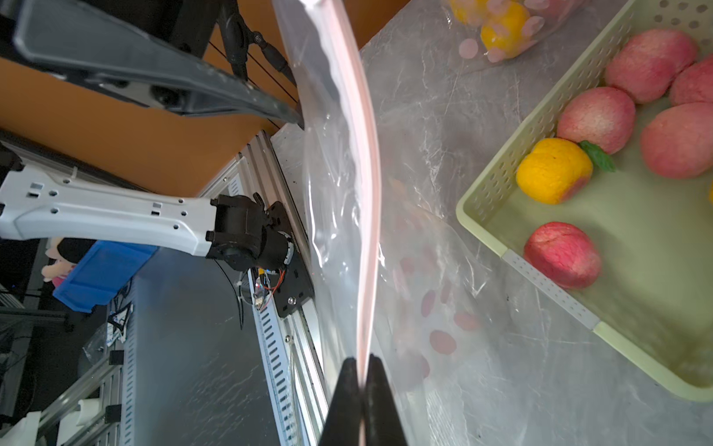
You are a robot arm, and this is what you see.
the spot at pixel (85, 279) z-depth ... 69.8 cm
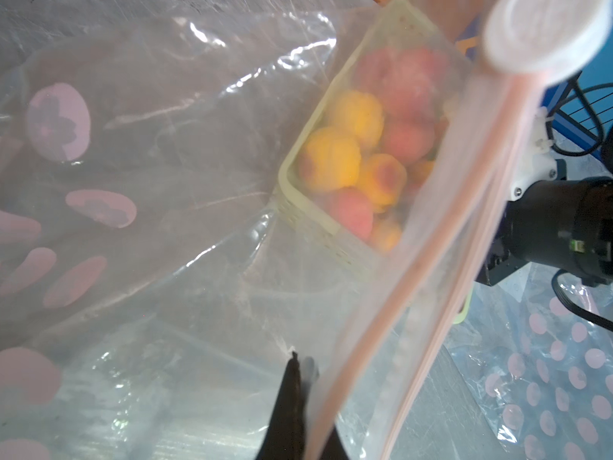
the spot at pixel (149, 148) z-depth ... 24.1 cm
